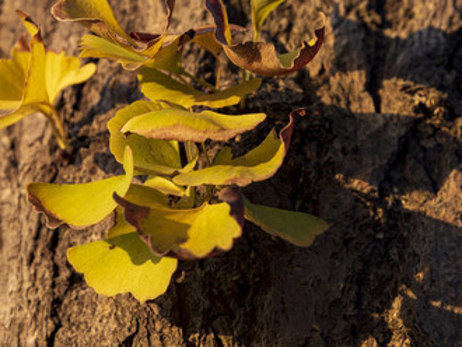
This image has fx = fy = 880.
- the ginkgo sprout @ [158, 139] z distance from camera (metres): 0.356
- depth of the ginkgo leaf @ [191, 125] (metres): 0.336
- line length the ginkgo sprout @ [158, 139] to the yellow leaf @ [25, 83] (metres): 0.069
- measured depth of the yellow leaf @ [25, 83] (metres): 0.381
